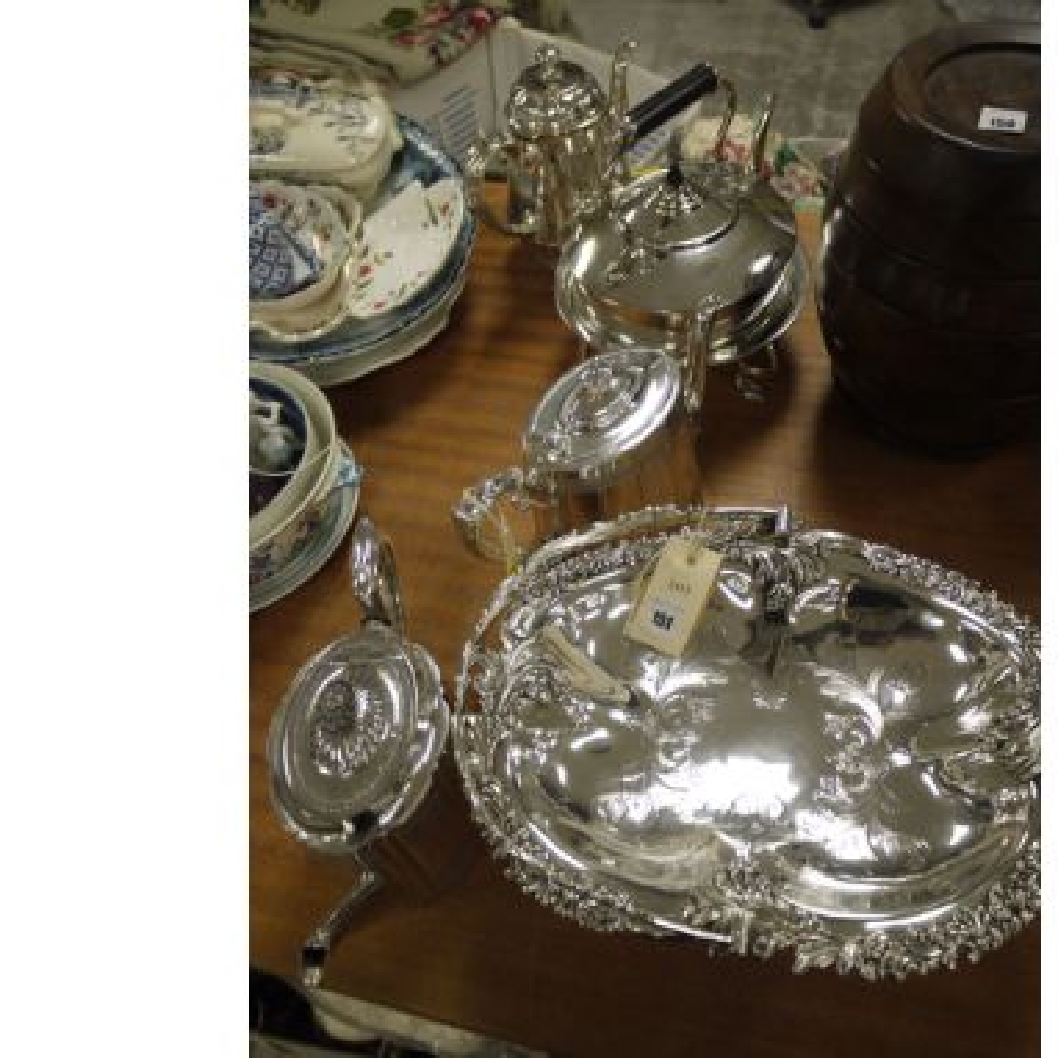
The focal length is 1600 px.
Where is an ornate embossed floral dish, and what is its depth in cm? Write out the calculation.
Position in the image: (765, 749)
Endpoints: (461, 688), (1037, 804)
Size in pixels = √((1037 - 461)² + (804 - 688)²) = 588 px
Real size ≈ 35.7 cm
Depth = focal length · real size / size in pixels = 1600 · 35.7 / 588 = 97.1 cm
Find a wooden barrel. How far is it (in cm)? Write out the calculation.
Position in the image: (940, 242)
Endpoints: (929, 441), (962, 26)
Size in pixels = √((962 - 929)² + (441 - 26)²) = 416 px
Real size ≈ 26.3 cm
Depth = focal length · real size / size in pixels = 1600 · 26.3 / 416 = 101.2 cm
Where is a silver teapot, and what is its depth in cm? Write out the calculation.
Position in the image: (688, 258)
Endpoints: (560, 311), (793, 211)
Size in pixels = √((793 - 560)² + (311 - 211)²) = 254 px
Real size ≈ 18.1 cm
Depth = focal length · real size / size in pixels = 1600 · 18.1 / 254 = 114.0 cm
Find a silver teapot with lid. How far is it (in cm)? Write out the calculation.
Position in the image: (366, 751)
Endpoints: (311, 984), (372, 524)
Size in pixels = √((372 - 311)² + (984 - 524)²) = 464 px
Real size ≈ 26.3 cm
Depth = focal length · real size / size in pixels = 1600 · 26.3 / 464 = 90.7 cm
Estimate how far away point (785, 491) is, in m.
1.162
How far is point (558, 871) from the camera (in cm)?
89.3
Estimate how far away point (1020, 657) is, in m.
0.966
